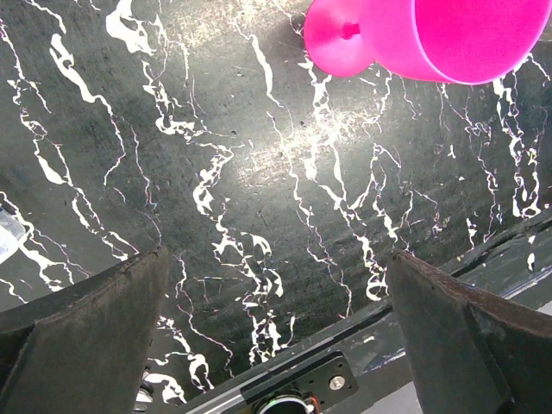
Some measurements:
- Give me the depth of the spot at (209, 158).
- From the viewpoint of this photo, the spot at (209, 158) is 33.5 cm away.
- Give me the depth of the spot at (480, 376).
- From the viewpoint of this photo, the spot at (480, 376) is 8.0 cm away.
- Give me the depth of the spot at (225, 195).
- From the viewpoint of this photo, the spot at (225, 195) is 35.0 cm away.
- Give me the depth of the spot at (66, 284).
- From the viewpoint of this photo, the spot at (66, 284) is 33.9 cm away.
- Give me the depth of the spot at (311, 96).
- From the viewpoint of this photo, the spot at (311, 96) is 34.1 cm away.
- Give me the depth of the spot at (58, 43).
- From the viewpoint of this photo, the spot at (58, 43) is 28.0 cm away.
